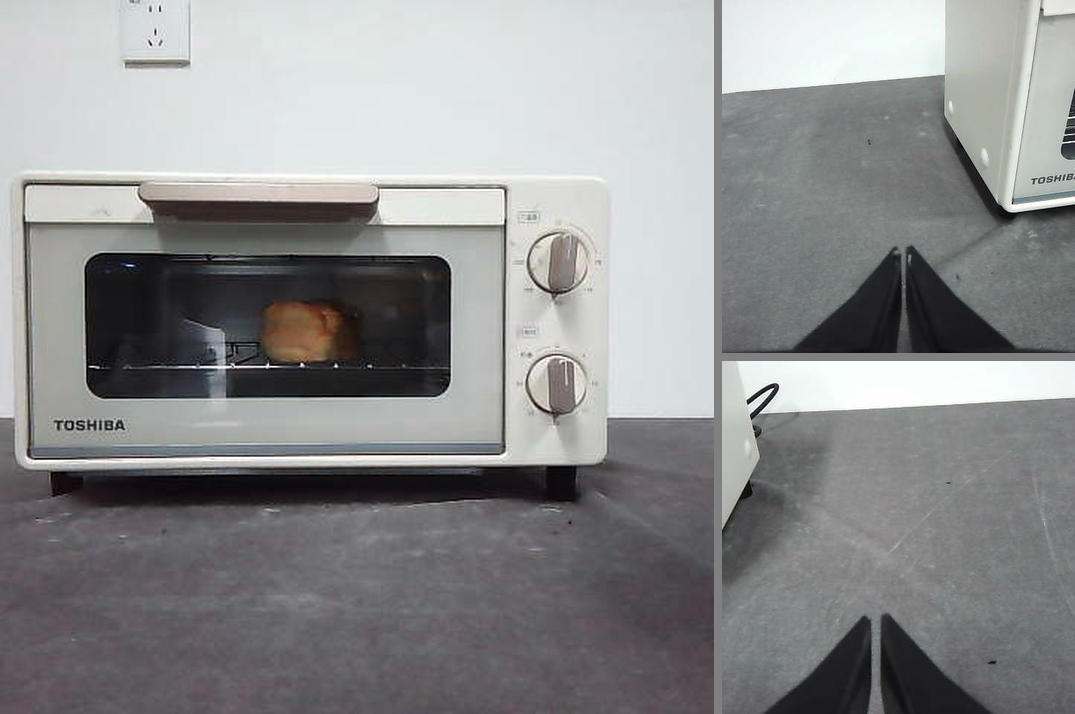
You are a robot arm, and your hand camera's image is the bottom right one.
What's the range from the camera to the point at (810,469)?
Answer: I'd estimate 483 millimeters.
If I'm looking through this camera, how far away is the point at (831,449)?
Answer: Its depth is about 533 millimeters.
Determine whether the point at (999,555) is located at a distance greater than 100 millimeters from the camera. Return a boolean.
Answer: True
